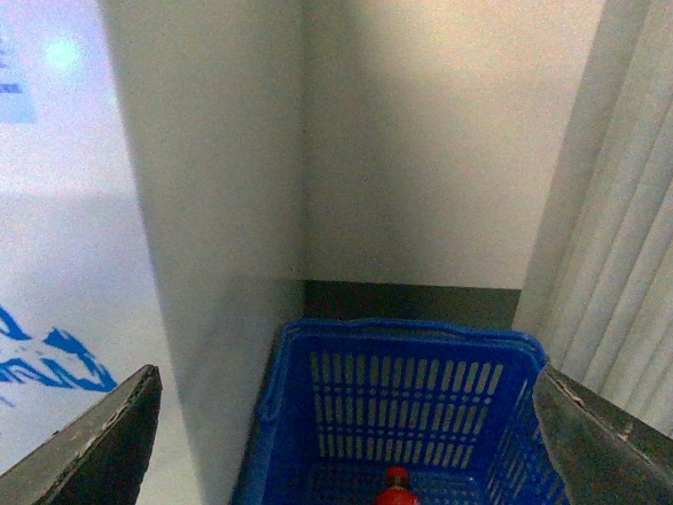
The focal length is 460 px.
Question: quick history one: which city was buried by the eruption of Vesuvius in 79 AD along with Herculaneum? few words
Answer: Pompeii

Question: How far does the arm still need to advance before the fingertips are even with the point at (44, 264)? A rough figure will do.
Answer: It's 121 mm.

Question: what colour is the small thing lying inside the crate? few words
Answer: red

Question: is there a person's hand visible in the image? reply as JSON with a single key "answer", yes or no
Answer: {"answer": "no"}

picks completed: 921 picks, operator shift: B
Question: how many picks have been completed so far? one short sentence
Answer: 921 picks have been completed.

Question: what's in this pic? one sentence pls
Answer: A blue slatted plastic crate with a small red object in it sits between a pale panel with blue markings and a white ribbed surface, with dark gripper fingers at the lower edges.

